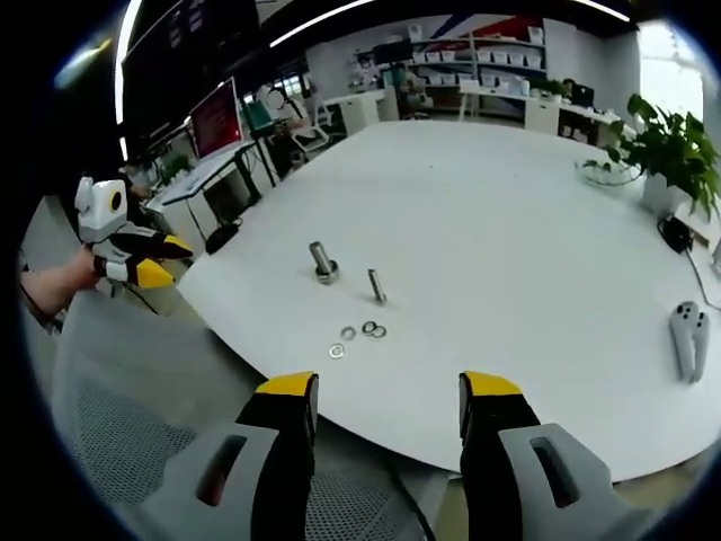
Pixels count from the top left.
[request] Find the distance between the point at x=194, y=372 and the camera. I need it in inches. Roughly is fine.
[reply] Depth: 11 inches.
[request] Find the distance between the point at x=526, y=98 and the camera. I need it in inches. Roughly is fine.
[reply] Depth: 68 inches.
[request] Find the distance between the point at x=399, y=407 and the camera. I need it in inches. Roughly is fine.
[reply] Depth: 9 inches.
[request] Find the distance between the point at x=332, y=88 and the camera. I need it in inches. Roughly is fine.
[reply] Depth: 166 inches.
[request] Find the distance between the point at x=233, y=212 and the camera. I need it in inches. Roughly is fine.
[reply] Depth: 89 inches.
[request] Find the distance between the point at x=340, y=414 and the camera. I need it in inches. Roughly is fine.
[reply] Depth: 9 inches.
